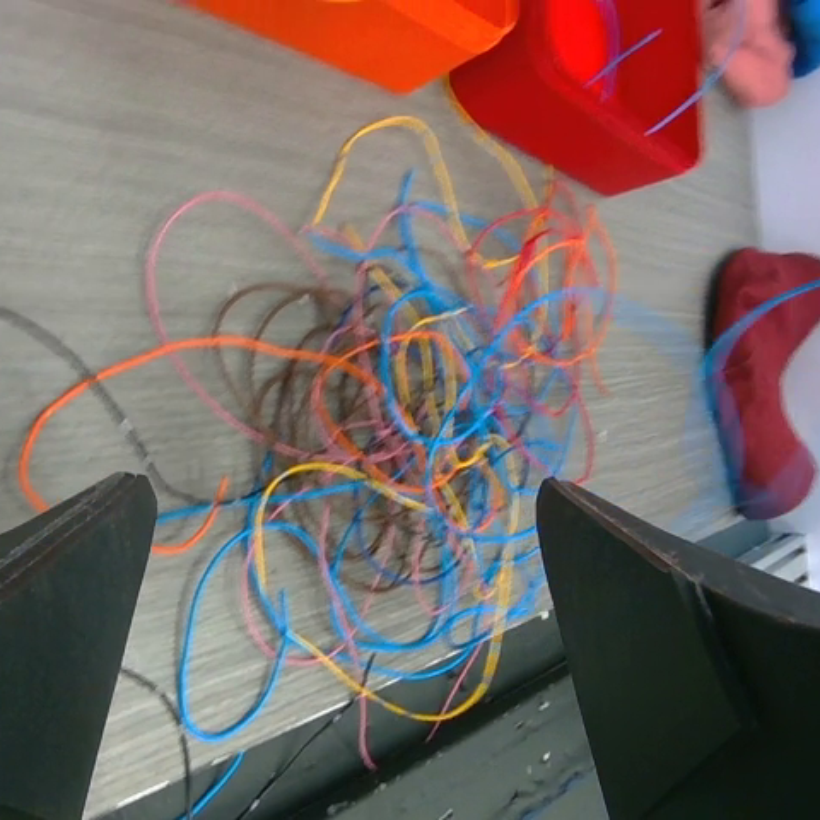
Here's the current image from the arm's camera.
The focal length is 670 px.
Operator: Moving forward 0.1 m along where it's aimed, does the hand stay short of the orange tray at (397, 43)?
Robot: yes
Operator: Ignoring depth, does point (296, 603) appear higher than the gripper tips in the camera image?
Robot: no
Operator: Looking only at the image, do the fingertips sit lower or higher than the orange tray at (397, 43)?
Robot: lower
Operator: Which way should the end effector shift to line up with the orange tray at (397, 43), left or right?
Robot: right
